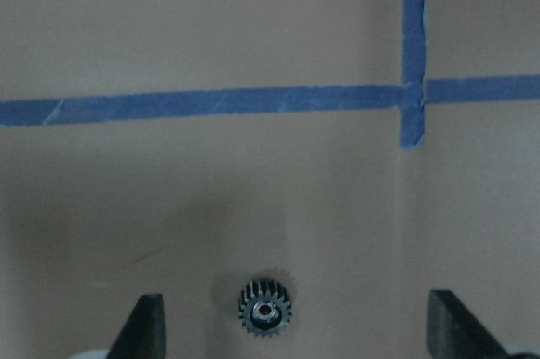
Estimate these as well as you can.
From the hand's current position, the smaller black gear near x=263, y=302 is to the left.
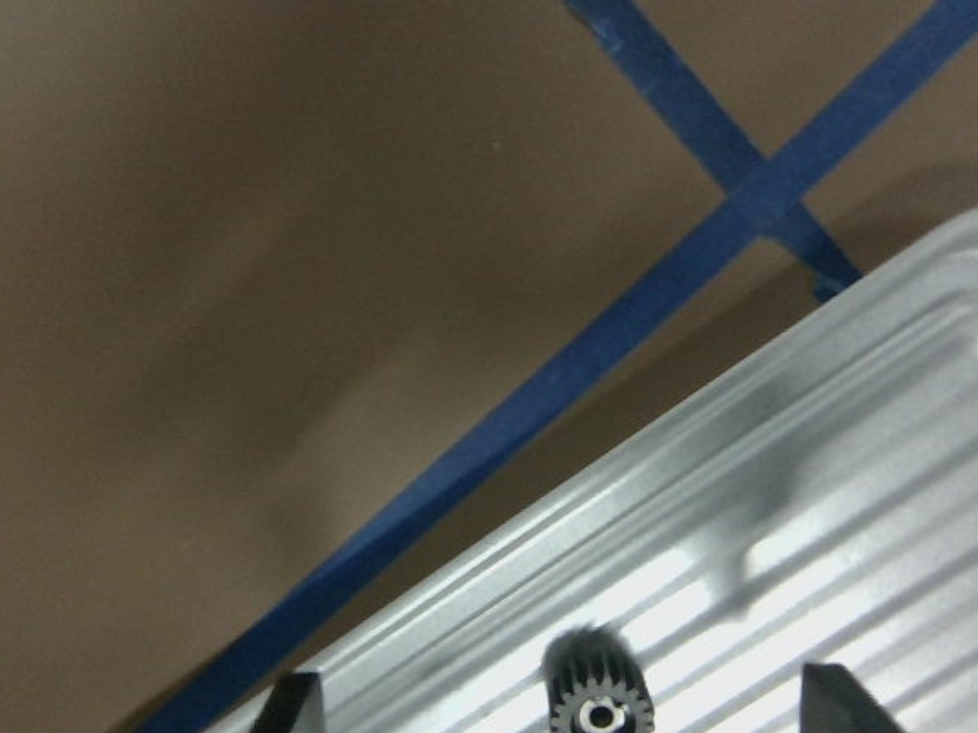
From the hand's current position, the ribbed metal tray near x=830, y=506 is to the right.
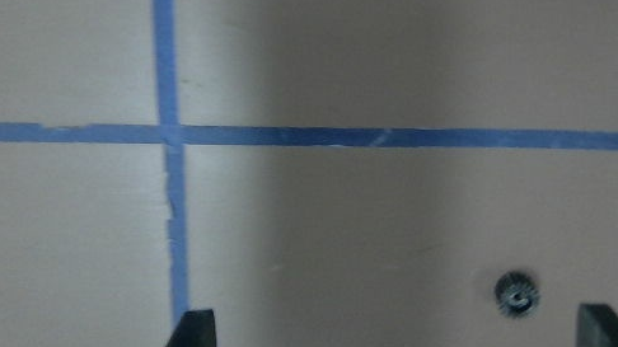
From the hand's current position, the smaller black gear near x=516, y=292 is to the right.
